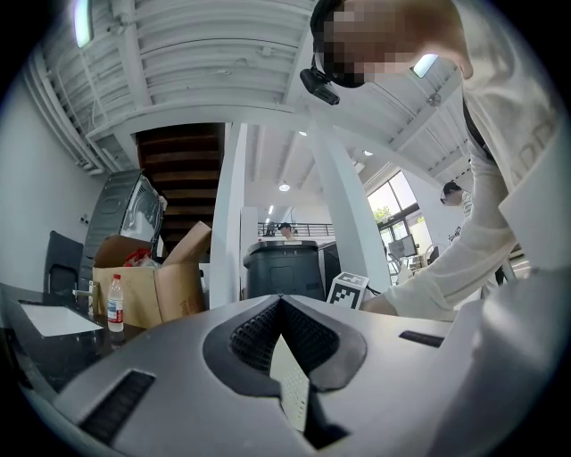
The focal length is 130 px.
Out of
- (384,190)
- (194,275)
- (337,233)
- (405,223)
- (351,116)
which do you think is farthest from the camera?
(384,190)

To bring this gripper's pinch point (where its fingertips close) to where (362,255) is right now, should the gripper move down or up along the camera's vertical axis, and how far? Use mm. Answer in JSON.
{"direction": "down", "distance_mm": 111}

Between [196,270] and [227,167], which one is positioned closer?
[196,270]

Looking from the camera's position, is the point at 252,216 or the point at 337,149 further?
the point at 252,216

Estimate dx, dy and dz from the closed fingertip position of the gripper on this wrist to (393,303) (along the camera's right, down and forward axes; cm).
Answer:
(18.6, 8.0, 6.9)

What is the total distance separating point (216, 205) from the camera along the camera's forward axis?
84.9cm

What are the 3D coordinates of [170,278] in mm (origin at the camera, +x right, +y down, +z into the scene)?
(-530, 239, 500)

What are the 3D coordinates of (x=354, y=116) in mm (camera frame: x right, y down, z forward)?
(978, -1547, 1413)

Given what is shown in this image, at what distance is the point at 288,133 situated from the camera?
15.163 feet

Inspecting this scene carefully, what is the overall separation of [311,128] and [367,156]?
5.280 m

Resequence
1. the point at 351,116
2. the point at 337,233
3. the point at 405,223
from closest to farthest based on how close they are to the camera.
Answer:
1. the point at 337,233
2. the point at 351,116
3. the point at 405,223

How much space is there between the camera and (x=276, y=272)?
2.826ft

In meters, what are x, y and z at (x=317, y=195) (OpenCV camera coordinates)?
(1.943, -1.885, 7.598)

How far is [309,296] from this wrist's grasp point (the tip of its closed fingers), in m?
0.879

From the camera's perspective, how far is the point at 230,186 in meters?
0.927

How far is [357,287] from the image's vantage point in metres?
0.211

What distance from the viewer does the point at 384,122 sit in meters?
1.436

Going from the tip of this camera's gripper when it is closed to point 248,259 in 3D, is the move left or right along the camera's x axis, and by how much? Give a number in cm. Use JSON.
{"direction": "left", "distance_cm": 26.2}

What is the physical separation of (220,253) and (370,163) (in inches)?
273.25

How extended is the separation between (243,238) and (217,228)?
119.0 centimetres

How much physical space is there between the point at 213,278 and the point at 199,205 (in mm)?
1694

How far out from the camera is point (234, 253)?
114.1 centimetres

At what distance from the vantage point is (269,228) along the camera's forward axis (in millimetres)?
6738

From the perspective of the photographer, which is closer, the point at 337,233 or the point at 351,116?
the point at 337,233

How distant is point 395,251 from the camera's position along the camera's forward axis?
2798 millimetres

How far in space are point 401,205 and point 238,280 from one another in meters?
6.947

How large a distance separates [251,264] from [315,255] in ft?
1.623
